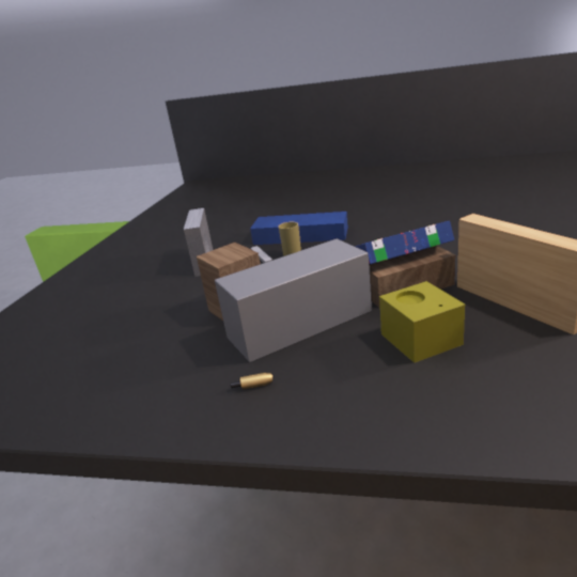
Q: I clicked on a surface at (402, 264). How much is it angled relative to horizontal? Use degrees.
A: 1
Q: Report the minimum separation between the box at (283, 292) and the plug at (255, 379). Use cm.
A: 3.6
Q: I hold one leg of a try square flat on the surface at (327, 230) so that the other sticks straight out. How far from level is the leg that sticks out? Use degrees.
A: 1
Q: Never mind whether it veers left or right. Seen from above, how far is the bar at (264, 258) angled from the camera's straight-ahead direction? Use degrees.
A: 19
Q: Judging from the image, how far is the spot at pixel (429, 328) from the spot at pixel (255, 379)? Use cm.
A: 17.8
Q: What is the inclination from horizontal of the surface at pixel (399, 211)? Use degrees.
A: 0
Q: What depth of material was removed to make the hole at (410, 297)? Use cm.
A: 0.5
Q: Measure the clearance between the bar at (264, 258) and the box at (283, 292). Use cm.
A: 15.9
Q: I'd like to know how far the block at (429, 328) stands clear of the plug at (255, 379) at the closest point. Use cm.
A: 13.5
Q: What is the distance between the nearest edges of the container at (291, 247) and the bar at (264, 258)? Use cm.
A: 2.3
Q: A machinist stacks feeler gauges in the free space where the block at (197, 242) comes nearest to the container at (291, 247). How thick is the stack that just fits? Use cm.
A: 11.6
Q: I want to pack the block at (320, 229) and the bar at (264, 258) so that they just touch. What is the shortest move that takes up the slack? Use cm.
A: 2.3
